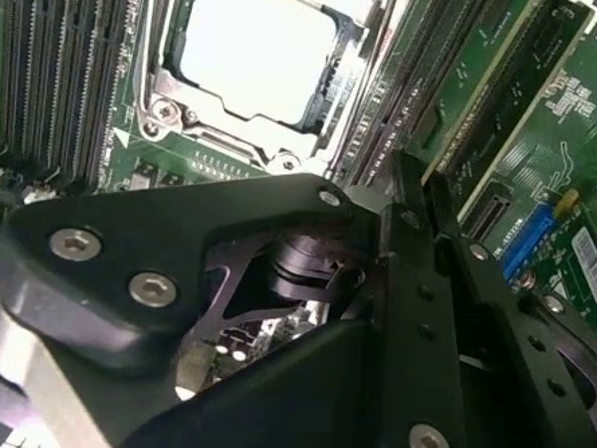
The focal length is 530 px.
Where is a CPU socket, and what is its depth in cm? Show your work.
Pixel: (286, 8)
Edges: (165, 6), (382, 56)
Span in pixels = √((382 − 165)² + (56 − 6)²) = 223 px
True span ≈ 7.0 cm
Distance = focal length × true span ÷ span in pixels = 530 × 7.0 ÷ 223 = 16.6 cm
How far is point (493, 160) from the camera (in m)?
0.154
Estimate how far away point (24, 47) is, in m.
0.180
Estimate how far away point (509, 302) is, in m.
0.110
